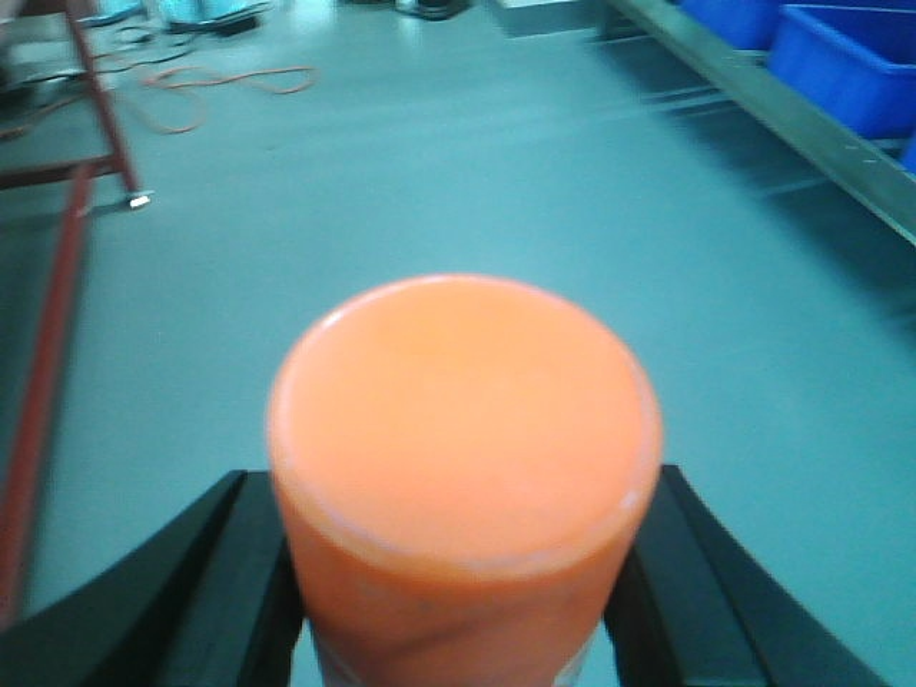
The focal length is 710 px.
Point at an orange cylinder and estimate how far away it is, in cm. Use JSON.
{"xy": [467, 415], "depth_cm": 9.7}
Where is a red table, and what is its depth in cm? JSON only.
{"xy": [102, 102], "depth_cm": 176.9}
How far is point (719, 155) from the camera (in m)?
2.081
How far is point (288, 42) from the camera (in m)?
2.688
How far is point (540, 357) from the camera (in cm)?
10.4
